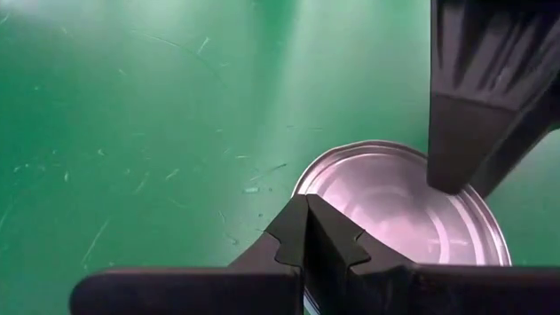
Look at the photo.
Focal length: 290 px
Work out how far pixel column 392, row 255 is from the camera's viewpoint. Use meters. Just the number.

0.060

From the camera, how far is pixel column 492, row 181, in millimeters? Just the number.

120

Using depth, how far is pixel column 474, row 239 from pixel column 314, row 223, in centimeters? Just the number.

6.7

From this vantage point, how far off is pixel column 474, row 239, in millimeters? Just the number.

106

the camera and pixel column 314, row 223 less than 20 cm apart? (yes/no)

yes

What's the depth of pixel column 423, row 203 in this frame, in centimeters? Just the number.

11.3

